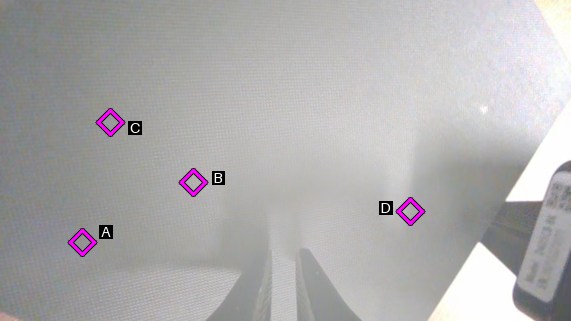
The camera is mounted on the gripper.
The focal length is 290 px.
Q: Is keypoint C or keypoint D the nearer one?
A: Keypoint C.
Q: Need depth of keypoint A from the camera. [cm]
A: About 7.7 centimetres.
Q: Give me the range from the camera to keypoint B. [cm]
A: About 8.6 centimetres.
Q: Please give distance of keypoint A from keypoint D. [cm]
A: About 11.3 centimetres.
